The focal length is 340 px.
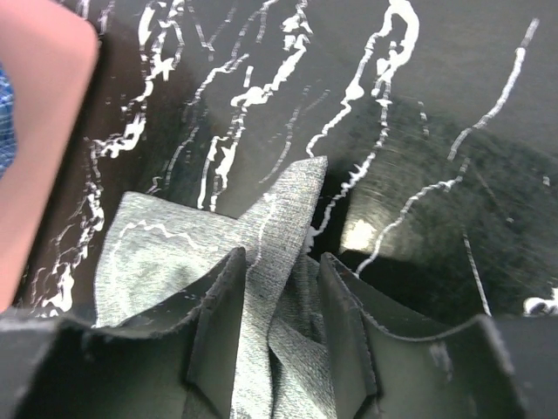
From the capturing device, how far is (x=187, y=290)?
0.097 metres

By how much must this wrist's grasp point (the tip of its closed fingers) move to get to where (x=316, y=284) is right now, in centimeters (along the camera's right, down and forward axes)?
(1.7, 1.2, 0.2)

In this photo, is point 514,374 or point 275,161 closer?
point 514,374

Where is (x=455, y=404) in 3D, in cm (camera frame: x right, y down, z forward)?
(1.9, 2.0, 3.6)

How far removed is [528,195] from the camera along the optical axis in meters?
0.118

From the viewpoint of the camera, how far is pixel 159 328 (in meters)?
0.066

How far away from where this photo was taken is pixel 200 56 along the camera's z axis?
20.6 cm

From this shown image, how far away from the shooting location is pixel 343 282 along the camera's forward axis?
0.102 meters

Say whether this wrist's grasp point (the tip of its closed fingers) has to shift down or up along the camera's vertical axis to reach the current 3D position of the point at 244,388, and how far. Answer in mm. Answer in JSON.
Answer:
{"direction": "down", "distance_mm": 61}

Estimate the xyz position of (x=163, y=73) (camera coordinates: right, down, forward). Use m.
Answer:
(-0.079, -0.092, 0.224)

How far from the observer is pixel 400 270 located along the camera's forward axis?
0.461 feet

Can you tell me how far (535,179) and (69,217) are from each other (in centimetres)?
31.5

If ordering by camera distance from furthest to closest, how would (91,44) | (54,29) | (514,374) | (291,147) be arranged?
(91,44) > (54,29) > (291,147) > (514,374)

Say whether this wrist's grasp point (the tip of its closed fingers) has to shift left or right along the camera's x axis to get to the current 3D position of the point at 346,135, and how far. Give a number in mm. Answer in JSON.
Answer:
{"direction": "right", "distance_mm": 31}

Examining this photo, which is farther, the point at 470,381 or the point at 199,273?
the point at 199,273

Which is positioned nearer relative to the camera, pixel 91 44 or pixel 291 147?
pixel 291 147

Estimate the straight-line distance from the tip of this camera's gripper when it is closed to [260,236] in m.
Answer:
0.013

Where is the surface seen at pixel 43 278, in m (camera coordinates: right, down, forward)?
(-0.216, 0.058, 0.304)

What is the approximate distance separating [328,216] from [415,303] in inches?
2.05

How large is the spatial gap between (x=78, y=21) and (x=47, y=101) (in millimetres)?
64

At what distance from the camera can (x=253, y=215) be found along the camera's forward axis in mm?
161

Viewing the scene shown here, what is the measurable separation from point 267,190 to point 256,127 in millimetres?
35

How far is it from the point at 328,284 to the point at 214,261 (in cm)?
7.7

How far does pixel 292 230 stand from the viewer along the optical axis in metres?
0.146

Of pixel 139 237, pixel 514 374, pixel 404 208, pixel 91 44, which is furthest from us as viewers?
pixel 91 44

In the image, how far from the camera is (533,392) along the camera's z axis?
0.030 m

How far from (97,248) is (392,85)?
9.27 inches
